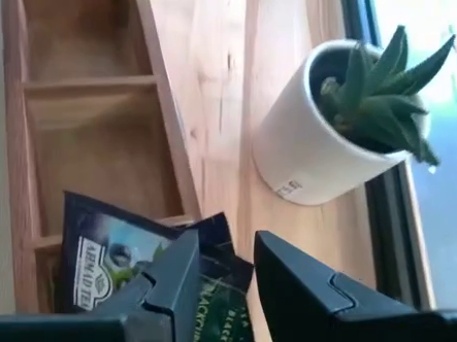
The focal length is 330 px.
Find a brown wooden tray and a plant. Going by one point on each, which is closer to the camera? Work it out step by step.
Brown wooden tray: at (87, 113), depth: about 19.1 cm
Plant: at (333, 113), depth: about 16.7 cm
Comparison: 16.7 < 19.1
Closer: plant
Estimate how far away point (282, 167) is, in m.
0.20
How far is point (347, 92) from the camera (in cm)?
16.6
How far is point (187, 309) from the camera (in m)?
0.07
